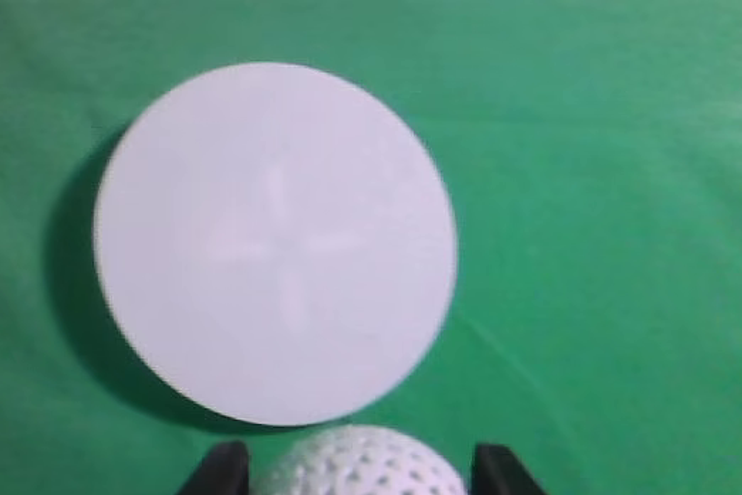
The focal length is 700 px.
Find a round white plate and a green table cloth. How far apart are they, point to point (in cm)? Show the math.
Round white plate: at (275, 233), depth ≈ 24.2 cm
Green table cloth: at (616, 142), depth ≈ 25.5 cm
Gap across the image ≈ 12.7 cm
Depth gap = 25.5 - 24.2 = 1.3 cm
Distance = √(gap across the image² + depth gap²) = √(12.7² + 1.3²) = 12.8 cm
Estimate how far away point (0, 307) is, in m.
0.244
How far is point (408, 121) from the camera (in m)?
0.252
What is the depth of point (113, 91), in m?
0.247
